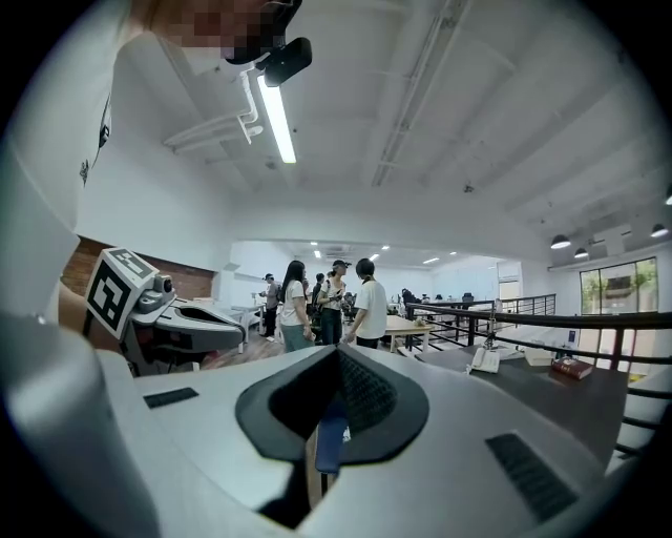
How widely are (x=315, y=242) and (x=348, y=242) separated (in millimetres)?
649

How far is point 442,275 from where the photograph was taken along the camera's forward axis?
5.558m

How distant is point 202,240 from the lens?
2.207 metres

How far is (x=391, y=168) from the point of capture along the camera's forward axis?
2.578 meters

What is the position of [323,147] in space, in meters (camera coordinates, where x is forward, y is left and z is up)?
(2.292, 0.252, 2.003)

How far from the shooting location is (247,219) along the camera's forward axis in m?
2.981

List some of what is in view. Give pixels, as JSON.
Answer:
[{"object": "chair", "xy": [328, 432]}]

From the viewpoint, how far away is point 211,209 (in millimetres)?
2331

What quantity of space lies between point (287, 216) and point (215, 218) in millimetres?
1397

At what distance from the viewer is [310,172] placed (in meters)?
2.916

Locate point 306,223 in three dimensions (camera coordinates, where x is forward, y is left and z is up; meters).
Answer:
(3.024, 0.648, 0.854)

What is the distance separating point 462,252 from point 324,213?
10.848ft

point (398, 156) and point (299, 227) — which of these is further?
point (299, 227)

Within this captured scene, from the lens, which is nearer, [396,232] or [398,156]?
[398,156]

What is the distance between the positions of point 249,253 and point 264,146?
8.905 feet

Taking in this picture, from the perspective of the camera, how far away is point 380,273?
18.470ft

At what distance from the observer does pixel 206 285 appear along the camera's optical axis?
8.086 feet

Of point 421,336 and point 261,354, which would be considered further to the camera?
point 421,336
